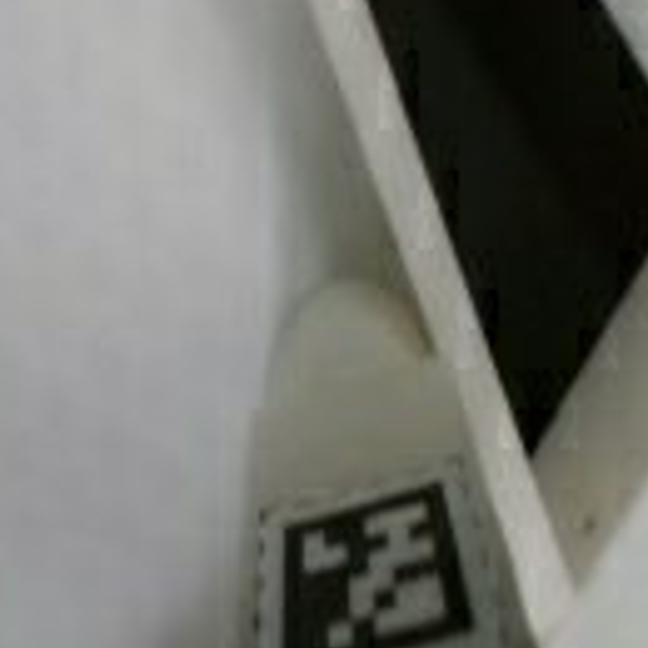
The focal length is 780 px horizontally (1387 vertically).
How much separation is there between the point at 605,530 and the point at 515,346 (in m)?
0.03

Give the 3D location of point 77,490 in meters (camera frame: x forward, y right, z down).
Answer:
(0.151, -0.047, 0.018)

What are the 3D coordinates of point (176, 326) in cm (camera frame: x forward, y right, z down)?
(14.5, -2.7, 0.0)

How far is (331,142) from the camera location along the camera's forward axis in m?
0.14

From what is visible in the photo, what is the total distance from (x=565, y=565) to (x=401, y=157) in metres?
0.05

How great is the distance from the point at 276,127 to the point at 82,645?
2.78 inches

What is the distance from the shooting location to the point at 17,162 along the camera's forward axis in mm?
139

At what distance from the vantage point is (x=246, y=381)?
0.484 ft

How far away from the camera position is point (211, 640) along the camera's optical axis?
0.16m

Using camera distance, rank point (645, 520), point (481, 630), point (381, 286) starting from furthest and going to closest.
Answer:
1. point (381, 286)
2. point (645, 520)
3. point (481, 630)

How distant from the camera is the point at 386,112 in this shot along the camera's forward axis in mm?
121

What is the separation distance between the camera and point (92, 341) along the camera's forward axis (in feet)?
0.48

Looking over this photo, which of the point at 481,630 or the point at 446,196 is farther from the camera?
the point at 446,196

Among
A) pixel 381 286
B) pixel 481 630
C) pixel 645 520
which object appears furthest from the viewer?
pixel 381 286

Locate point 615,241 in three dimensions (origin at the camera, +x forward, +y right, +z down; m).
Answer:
(0.146, 0.054, -0.009)

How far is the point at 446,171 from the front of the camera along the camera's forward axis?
5.62 inches

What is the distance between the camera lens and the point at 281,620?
3.18 inches

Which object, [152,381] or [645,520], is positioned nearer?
[645,520]

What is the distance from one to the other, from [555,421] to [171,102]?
79mm

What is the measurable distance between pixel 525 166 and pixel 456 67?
0.02 metres

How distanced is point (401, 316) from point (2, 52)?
0.07 m

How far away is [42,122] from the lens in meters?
0.14

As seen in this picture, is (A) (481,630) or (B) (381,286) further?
(B) (381,286)
